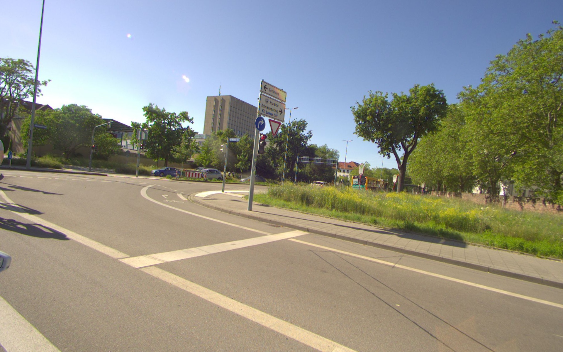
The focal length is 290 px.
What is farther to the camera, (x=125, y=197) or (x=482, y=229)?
(x=125, y=197)

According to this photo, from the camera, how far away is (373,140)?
27.6 m

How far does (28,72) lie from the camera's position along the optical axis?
177 feet

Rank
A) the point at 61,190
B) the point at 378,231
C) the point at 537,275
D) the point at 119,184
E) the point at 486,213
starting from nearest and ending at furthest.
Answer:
1. the point at 537,275
2. the point at 378,231
3. the point at 61,190
4. the point at 486,213
5. the point at 119,184

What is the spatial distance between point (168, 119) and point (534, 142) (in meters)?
55.2

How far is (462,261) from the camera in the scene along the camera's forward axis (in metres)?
7.50

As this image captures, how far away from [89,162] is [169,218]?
4219 centimetres

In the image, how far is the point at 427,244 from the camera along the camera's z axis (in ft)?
29.8

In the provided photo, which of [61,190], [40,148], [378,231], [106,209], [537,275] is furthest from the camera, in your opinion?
[40,148]

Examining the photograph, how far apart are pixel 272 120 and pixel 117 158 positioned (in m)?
54.3

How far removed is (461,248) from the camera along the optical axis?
8925 mm

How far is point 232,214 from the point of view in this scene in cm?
1153

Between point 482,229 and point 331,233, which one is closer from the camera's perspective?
point 331,233

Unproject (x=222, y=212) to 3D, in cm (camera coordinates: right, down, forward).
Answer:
(-245, 113, 1175)

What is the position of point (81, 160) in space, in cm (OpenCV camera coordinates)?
(-2993, -337, 4306)

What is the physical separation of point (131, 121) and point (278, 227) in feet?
163

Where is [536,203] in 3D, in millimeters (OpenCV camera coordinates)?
(27630, 2047, 31531)

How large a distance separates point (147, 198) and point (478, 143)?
36.3 metres

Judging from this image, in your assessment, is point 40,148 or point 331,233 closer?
point 331,233

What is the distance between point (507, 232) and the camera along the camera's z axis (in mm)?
10758

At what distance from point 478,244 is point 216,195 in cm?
1298

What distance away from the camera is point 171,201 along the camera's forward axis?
13.4 metres

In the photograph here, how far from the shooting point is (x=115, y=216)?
8.15 metres
